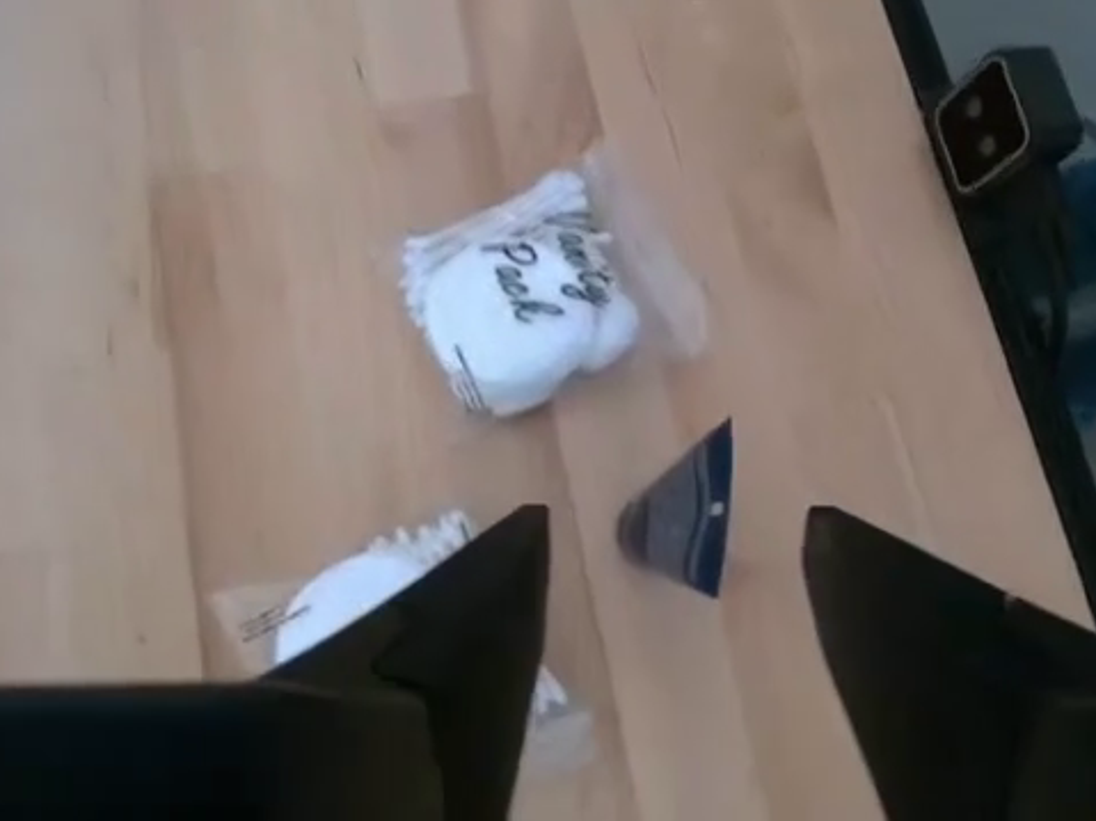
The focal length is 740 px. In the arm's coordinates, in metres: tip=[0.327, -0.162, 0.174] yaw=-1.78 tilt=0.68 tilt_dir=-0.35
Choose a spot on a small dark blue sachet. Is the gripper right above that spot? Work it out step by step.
Small dark blue sachet: pixel (682, 513)
Spot straight below the gripper: (592, 615)
Offset right in the picture ≈ 0.021 m
Offset up in the picture ≈ 0.024 m
Picture right, in the arm's axes = (cos(yaw), sin(yaw)) = (cos(-1.78), sin(-1.78)) = (-0.208, -0.978)
Picture up, in the arm's axes = (-sin(yaw), cos(yaw)) = (0.978, -0.208)
Move = offset right * picture right + offset up * picture up = 0.021 * (-0.208, -0.978) + 0.024 * (0.978, -0.208) = (0.019, -0.026) m
Target = tip + move = (0.327, -0.162) + (0.019, -0.026) = (0.346, -0.188) m
Distance to move = sqrt(0.019^2 + (-0.026)^2) = 0.032 m
Lined up (within 0.02 m)? 0.032 >= 0.02, so no
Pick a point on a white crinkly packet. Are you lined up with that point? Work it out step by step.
White crinkly packet: pixel (529, 296)
Spot straight below the gripper: (592, 615)
Offset right in the picture ≈ -0.025 m
Offset up in the picture ≈ 0.110 m
Picture right, in the arm's axes = (cos(yaw), sin(yaw)) = (cos(-1.78), sin(-1.78)) = (-0.208, -0.978)
Picture up, in the arm's axes = (-sin(yaw), cos(yaw)) = (0.978, -0.208)
Move = offset right * picture right + offset up * picture up = -0.025 * (-0.208, -0.978) + 0.110 * (0.978, -0.208) = (0.113, 0.002) m
Target = tip + move = (0.327, -0.162) + (0.113, 0.002) = (0.440, -0.160) m
Distance to move = sqrt(0.113^2 + 0.002^2) = 0.113 m
Lined up (within 0.02 m)? 0.113 >= 0.02, so no
